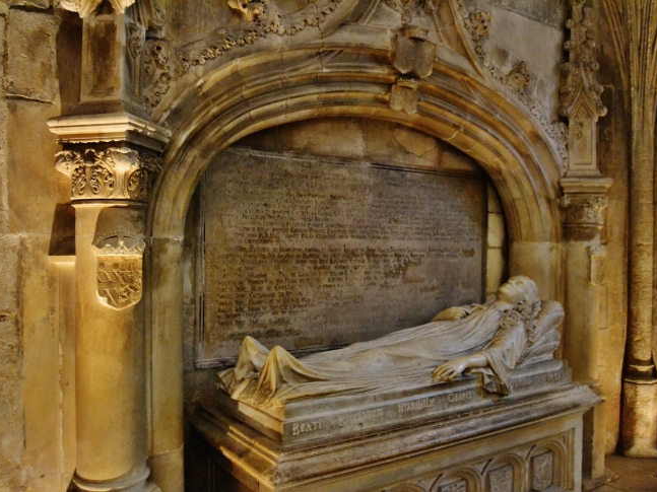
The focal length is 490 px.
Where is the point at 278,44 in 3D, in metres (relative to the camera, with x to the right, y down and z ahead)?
(-0.30, -1.22, 2.95)

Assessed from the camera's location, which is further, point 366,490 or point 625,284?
point 625,284

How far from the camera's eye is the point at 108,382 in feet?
7.79

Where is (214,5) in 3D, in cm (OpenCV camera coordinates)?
(-65, -138, 279)

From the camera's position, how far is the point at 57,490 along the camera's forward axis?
2.54 metres

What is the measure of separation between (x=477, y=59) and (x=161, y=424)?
334cm

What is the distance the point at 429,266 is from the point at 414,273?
164 millimetres

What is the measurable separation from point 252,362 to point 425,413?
41.5 inches

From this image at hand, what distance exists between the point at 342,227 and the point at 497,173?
1554 mm

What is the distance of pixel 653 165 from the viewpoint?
4.75 meters

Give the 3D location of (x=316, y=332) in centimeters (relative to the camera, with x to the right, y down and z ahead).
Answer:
(-9, 63, 358)

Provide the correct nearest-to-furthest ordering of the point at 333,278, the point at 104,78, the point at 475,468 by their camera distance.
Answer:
the point at 104,78 → the point at 475,468 → the point at 333,278

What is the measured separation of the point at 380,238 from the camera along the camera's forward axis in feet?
12.7

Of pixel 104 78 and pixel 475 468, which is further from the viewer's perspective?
pixel 475 468

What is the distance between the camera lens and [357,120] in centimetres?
382

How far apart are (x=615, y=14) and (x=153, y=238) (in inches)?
178

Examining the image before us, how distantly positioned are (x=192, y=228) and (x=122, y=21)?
4.02ft

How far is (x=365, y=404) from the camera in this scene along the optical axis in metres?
2.69

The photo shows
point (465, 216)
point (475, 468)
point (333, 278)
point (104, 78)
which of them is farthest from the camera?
point (465, 216)

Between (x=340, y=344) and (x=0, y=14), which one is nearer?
(x=0, y=14)

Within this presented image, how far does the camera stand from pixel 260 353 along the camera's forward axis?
2.80m

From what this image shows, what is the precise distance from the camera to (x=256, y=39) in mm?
2863

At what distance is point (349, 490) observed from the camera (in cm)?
254
